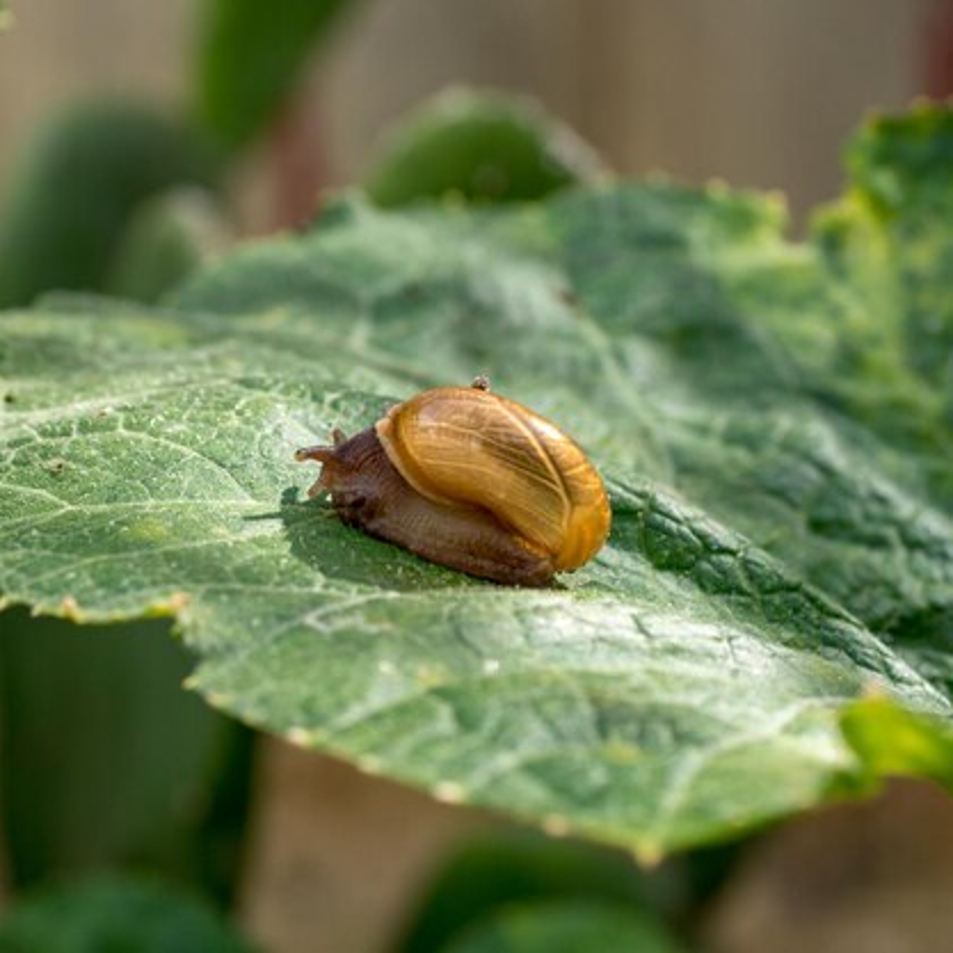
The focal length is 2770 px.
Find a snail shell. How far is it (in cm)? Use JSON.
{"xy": [469, 485], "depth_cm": 15.8}
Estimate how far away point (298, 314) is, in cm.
18.3
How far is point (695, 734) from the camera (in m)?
0.139
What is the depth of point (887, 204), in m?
0.192
